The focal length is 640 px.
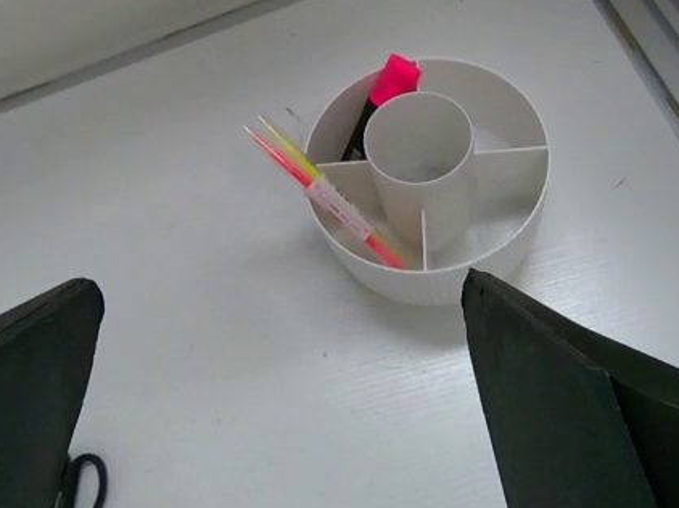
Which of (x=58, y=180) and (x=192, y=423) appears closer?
(x=192, y=423)

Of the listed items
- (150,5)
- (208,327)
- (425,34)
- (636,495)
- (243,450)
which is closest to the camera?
(636,495)

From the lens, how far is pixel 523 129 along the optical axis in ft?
1.298

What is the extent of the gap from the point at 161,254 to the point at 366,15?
0.897 ft

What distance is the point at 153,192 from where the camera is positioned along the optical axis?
1.730 feet

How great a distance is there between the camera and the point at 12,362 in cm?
10.3

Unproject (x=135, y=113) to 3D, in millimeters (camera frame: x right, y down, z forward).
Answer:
(-186, -129, 564)

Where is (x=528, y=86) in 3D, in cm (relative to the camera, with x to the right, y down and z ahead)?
(14.7, -13.1, 49.4)

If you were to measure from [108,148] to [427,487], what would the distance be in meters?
0.384

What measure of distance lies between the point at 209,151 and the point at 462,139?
0.244 m

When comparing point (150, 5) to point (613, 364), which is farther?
point (150, 5)

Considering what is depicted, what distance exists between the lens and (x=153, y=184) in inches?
20.90

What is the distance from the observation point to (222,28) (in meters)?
0.586

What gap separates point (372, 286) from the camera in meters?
0.422

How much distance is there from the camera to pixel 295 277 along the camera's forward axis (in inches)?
18.67

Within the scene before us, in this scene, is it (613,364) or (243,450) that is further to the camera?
(243,450)

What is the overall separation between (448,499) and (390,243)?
6.29 inches

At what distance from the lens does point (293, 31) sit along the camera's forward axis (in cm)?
56.2

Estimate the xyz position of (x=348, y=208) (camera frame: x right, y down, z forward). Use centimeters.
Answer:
(0.5, -2.8, 38.8)

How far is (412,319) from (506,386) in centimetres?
32.6

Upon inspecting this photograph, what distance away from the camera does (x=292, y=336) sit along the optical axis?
0.458 meters

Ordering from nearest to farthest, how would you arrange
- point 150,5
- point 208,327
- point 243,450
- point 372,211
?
1. point 372,211
2. point 243,450
3. point 208,327
4. point 150,5

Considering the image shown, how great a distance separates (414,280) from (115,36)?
16.14 inches
